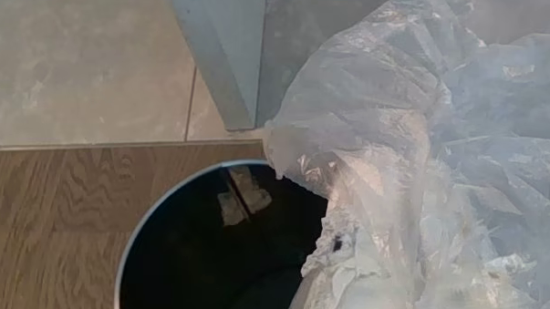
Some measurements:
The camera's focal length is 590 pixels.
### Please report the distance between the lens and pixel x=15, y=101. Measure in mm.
957 millimeters

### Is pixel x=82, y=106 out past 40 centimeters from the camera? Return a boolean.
true

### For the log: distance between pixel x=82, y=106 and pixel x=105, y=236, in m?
0.223 meters

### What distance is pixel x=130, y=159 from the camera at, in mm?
872 millimeters

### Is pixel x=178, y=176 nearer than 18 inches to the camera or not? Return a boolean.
false

